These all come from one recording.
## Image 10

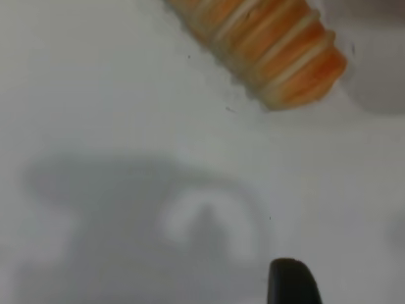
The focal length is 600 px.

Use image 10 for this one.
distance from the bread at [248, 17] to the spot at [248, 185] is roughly 10.7 cm
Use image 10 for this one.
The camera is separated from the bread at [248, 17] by 35.3 cm.
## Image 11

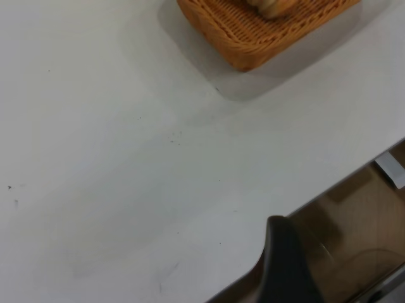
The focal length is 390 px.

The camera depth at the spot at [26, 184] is 45.0 cm.
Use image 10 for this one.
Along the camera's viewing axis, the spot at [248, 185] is 39.1 cm out.
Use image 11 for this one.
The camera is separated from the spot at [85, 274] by 40.8 cm.
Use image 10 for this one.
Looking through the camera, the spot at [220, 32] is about 35.9 cm away.
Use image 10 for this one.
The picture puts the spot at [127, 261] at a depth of 37.9 cm.
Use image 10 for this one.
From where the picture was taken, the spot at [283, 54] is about 35.3 cm away.
